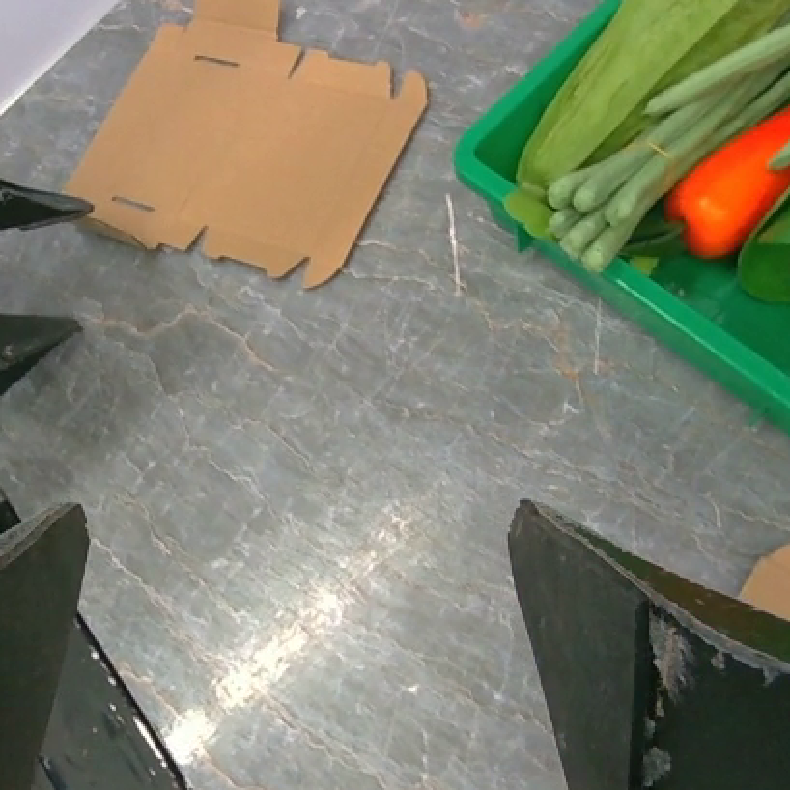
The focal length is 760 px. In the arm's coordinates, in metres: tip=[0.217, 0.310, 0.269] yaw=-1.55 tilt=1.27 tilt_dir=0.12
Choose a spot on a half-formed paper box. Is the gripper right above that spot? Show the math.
Half-formed paper box: at (242, 138)
Where the gripper would land: (454, 640)
Error right in the image ≈ -0.114 m
Error up in the image ≈ 0.341 m
Image right, in the arm's axes = (cos(yaw), sin(yaw)) = (cos(-1.55), sin(-1.55)) = (0.021, -1.000)
Image up, in the arm's axes = (-sin(yaw), cos(yaw)) = (1.000, 0.021)
Move = error right · image right + error up · image up = -0.114 · (0.021, -1.000) + 0.341 · (1.000, 0.021) = (0.339, 0.121) m
Target = tip + move = (0.217, 0.310) + (0.339, 0.121) = (0.556, 0.431) m
Length of the move = √(0.339² + 0.121²) = 0.360 m
Lined up (within 0.02 m)? 0.360 ≥ 0.02, so no
